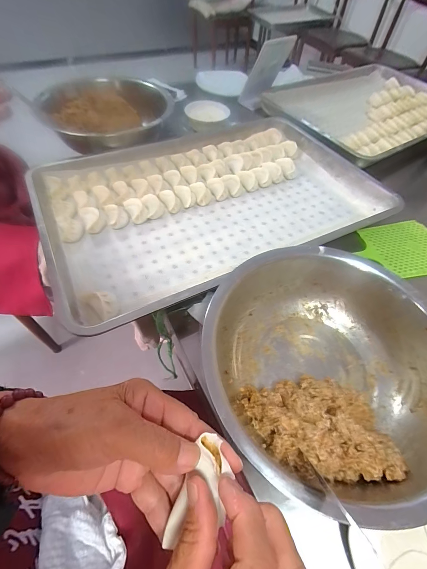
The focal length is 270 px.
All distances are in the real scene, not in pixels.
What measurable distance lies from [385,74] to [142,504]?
127.7cm

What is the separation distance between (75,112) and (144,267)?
457 millimetres

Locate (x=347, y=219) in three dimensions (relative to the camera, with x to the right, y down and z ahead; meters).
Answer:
(0.254, -0.124, 0.516)

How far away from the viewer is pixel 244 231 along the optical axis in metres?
0.489

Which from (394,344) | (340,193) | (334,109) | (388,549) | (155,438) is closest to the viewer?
(155,438)

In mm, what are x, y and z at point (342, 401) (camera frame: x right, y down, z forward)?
(138, 125, 291)

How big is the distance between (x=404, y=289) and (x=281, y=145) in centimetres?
45.1

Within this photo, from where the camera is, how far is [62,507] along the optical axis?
9.64 inches

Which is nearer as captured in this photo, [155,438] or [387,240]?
[155,438]

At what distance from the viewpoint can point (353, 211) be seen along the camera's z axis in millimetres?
530

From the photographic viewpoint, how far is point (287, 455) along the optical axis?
0.846 ft

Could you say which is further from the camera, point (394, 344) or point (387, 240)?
point (387, 240)

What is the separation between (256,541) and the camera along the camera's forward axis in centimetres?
13.8

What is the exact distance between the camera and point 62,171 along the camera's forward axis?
0.514m

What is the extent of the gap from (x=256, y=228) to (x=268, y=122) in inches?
13.55

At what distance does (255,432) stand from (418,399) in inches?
7.61

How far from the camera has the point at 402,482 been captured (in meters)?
0.246

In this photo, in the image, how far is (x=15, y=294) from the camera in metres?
0.552

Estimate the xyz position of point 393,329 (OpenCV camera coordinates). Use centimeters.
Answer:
(23.7, 6.0, 35.9)

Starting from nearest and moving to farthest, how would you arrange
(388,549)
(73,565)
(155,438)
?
(155,438) → (73,565) → (388,549)

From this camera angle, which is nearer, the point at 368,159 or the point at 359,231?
the point at 359,231

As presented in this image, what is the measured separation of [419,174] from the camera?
684 millimetres

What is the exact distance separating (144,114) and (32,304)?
21.30 inches
